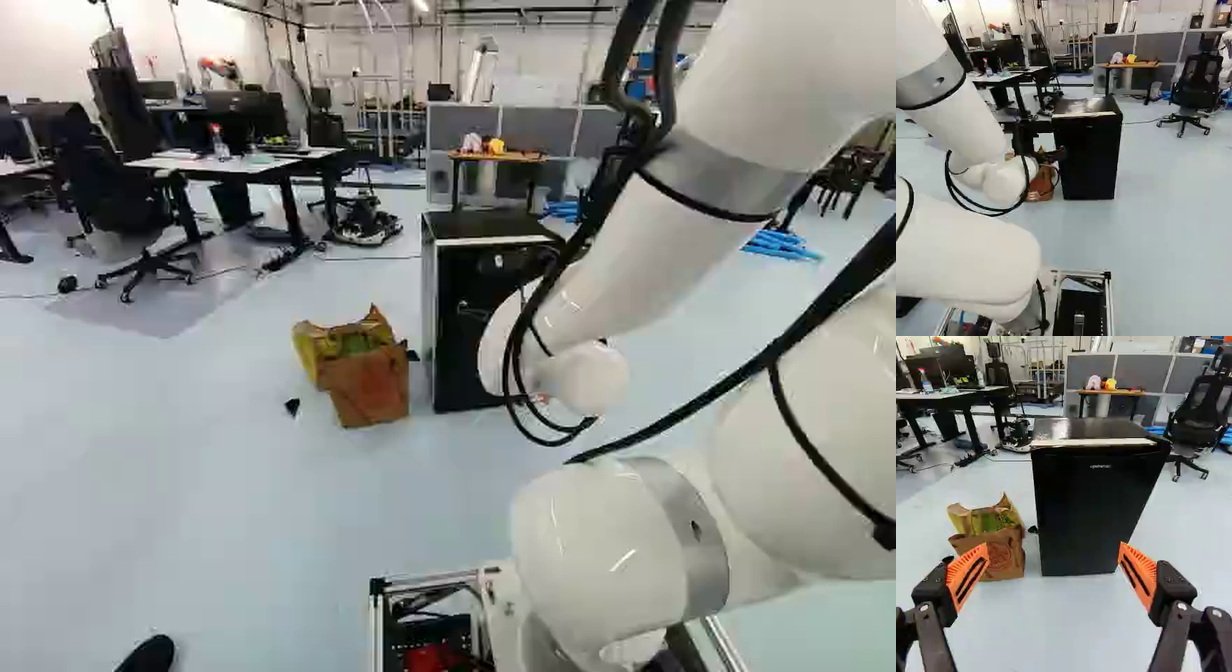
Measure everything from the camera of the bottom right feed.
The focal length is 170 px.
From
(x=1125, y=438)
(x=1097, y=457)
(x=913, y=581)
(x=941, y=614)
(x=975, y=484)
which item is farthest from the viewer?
(x=975, y=484)

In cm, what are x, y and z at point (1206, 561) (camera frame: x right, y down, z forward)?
(95.9, 38.7, 116.7)

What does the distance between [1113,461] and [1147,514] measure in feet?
3.675

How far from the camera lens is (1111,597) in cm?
94.3

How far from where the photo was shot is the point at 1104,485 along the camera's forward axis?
0.631m

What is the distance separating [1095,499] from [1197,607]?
874mm

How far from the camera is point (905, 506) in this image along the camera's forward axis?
1.475m

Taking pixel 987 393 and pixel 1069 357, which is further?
pixel 1069 357

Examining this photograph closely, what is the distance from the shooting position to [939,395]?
1.597 metres

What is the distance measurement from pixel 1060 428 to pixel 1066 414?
3230 millimetres

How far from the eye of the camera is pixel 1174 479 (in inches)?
79.21

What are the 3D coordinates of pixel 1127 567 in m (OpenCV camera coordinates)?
(0.061, 0.061, 0.163)

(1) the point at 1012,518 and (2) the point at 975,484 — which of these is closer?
(1) the point at 1012,518

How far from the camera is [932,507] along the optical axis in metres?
1.473

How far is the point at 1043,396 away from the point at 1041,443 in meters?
5.738

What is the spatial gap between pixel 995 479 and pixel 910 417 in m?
1.750

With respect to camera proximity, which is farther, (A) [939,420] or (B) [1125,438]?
(A) [939,420]

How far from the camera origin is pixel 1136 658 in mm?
740

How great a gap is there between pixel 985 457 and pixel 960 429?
1741mm

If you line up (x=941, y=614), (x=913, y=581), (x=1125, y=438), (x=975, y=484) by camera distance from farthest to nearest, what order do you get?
(x=975, y=484) > (x=913, y=581) > (x=1125, y=438) > (x=941, y=614)

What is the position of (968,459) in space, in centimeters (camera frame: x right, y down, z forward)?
(-127.4, -59.8, 217.8)

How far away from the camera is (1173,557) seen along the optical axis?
3.862ft

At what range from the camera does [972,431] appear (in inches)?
81.01
